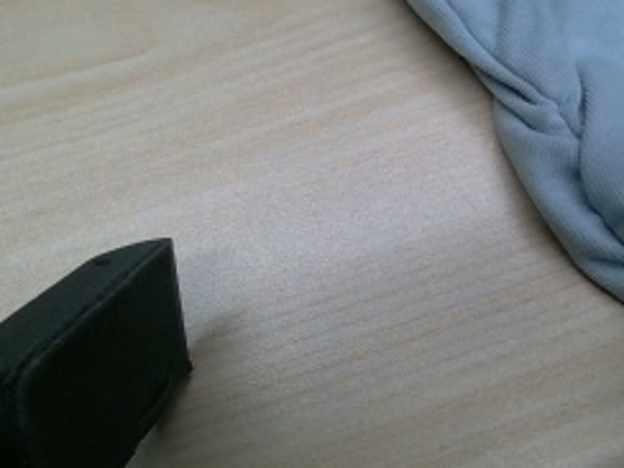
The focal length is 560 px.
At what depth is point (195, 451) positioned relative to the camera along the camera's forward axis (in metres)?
0.094

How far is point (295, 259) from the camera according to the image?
0.349ft

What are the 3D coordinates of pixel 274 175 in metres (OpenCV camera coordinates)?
(-0.007, -0.012, 0.115)

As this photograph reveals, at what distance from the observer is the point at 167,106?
0.127 m

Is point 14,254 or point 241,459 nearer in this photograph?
point 241,459

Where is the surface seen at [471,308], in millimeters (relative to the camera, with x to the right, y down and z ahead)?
(29, 13, 97)

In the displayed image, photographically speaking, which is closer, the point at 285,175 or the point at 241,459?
the point at 241,459

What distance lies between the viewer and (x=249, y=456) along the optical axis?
0.092m

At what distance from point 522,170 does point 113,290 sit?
0.074 metres

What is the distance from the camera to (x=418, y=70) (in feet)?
0.401

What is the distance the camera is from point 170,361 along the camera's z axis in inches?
3.56

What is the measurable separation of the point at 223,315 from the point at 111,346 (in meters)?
0.032

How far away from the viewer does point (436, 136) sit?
0.114m

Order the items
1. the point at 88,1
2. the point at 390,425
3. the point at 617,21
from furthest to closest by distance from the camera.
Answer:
the point at 88,1
the point at 617,21
the point at 390,425

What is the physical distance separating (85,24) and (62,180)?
0.145 ft

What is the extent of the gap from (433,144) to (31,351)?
8.0cm

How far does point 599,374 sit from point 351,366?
4.3 centimetres

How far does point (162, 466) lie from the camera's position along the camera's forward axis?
0.094 meters

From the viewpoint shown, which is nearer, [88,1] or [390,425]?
[390,425]

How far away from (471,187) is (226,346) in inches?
2.17

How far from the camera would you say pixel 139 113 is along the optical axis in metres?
0.127

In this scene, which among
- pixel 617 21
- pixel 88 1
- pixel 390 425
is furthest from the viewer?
pixel 88 1

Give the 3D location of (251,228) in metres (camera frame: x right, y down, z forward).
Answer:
(-0.011, -0.001, 0.111)
